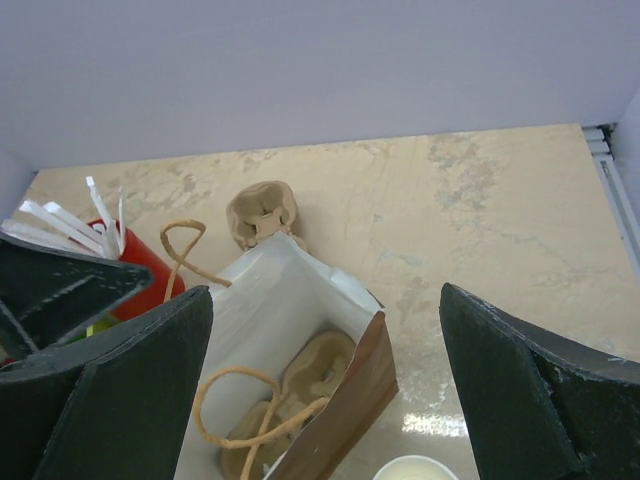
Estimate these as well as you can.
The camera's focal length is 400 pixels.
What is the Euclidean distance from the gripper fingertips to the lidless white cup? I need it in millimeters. 272 mm
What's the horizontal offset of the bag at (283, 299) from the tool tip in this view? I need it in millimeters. left: 42 mm
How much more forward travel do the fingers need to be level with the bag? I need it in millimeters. 123 mm
